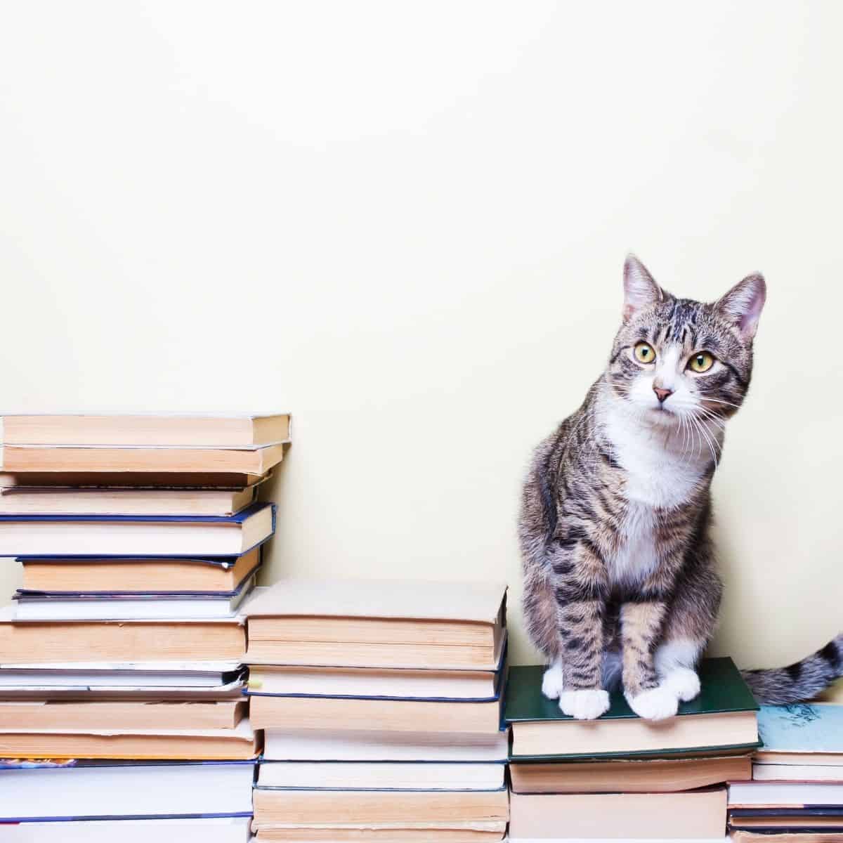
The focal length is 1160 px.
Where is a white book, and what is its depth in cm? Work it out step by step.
Position in the image: (382, 775)
Edge pixels: (258, 775), (503, 776)
Span in the image = √((503 − 258)² + (776 − 775)²) = 245 px
Physical span ≈ 20.1 cm
Depth = focal length × physical span / span in the image = 1160 × 20.1 / 245 = 95.2 cm
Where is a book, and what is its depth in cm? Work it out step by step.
Position in the image: (378, 624)
Edge pixels: (249, 624), (504, 624)
Span in the image = 504 − 249 = 255 px
Physical span ≈ 21.0 cm
Depth = focal length × physical span / span in the image = 1160 × 21.0 / 255 = 95.5 cm
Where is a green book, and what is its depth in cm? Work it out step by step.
Position in the image: (625, 728)
Edge pixels: (509, 723), (754, 718)
Span in the image = √((754 − 509)² + (723 − 718)²) = 245 px
Physical span ≈ 19.9 cm
Depth = focal length × physical span / span in the image = 1160 × 19.9 / 245 = 94.2 cm
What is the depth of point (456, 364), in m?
1.11
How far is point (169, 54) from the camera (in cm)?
111.2
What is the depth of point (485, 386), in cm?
111.1
